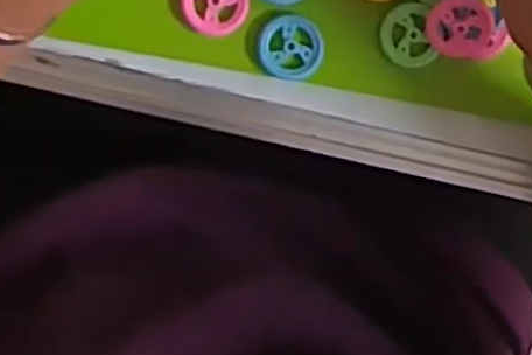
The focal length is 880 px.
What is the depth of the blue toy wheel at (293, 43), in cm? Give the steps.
Edges: (254, 46), (324, 47)
True size: about 3.2 cm
Size in the image = sqrt((324 - 254)^2 + (47 - 46)^2) = 70 px
Depth = focal length * true size / size in the image = 880 * 3.2 / 70 = 40.2 cm
